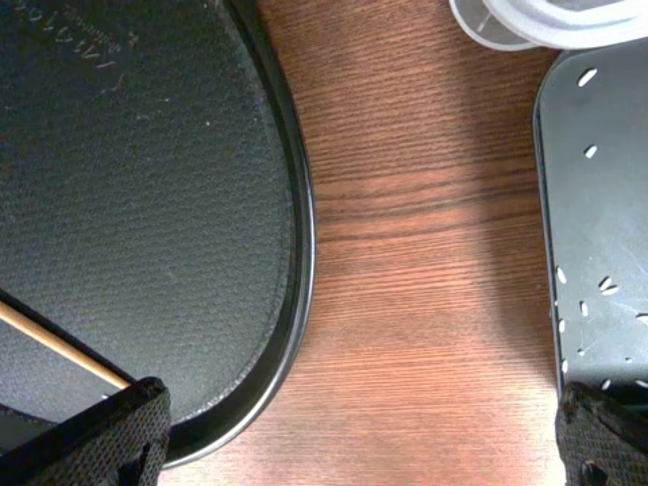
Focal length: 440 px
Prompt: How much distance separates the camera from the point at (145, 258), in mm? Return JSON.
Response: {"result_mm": 233}

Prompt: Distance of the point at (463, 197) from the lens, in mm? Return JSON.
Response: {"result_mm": 183}

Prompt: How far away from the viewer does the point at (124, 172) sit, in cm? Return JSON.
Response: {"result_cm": 21.4}

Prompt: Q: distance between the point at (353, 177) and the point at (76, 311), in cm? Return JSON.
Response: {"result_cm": 18.1}

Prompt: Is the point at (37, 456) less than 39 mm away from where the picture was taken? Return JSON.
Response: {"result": false}

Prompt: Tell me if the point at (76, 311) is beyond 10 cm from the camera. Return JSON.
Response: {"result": true}

